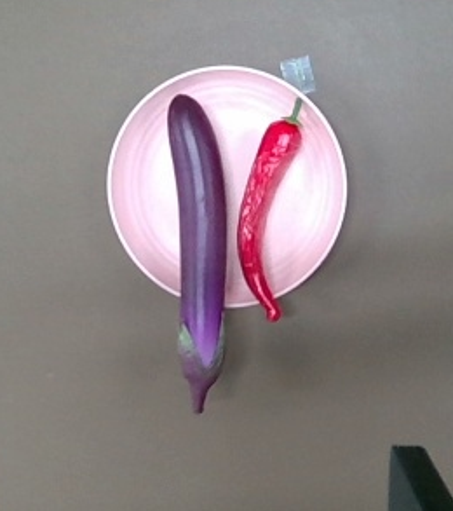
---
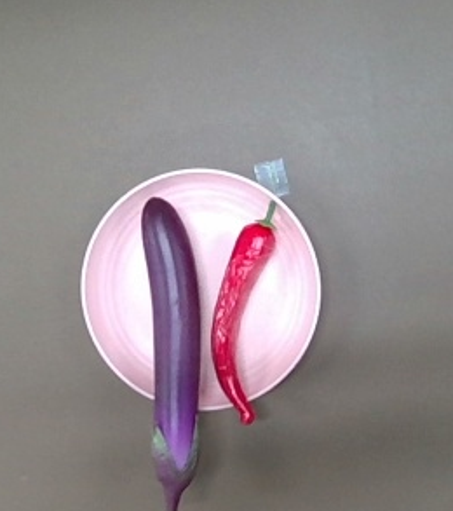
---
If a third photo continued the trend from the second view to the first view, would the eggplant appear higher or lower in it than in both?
higher
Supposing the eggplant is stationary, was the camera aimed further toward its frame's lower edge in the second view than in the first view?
no
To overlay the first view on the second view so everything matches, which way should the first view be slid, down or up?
down
